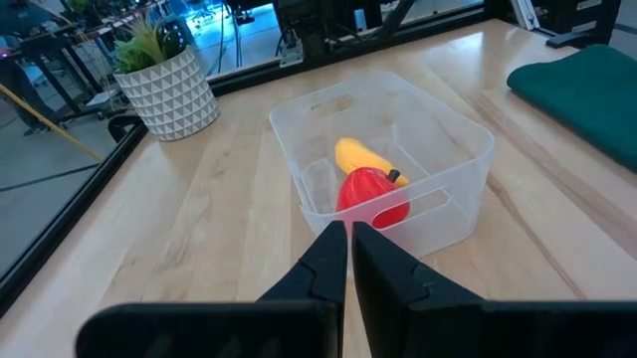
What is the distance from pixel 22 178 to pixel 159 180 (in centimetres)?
325.3

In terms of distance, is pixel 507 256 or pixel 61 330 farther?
pixel 61 330

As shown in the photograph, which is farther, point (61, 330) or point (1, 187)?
point (1, 187)

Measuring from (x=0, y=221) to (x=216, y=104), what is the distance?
2.629m

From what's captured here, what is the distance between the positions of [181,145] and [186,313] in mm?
537

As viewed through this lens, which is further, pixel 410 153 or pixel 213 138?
pixel 213 138

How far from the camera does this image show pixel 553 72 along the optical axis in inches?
14.57

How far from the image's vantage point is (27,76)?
320.5 centimetres

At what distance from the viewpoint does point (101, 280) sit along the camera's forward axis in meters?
0.319

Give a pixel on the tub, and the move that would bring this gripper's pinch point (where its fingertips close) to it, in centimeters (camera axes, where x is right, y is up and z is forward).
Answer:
(437, 149), offset (9.6, 4.9, 18.4)

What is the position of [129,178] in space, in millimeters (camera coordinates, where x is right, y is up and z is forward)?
(-287, 5, 480)

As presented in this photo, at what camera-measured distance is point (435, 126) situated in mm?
283

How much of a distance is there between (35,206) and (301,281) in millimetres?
2979

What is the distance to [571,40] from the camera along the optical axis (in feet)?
1.478

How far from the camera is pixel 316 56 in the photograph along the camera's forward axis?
0.650 m

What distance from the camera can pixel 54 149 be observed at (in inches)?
121.53

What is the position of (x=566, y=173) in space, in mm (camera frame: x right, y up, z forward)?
(209, 7, 271)

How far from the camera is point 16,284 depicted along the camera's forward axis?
1.101ft
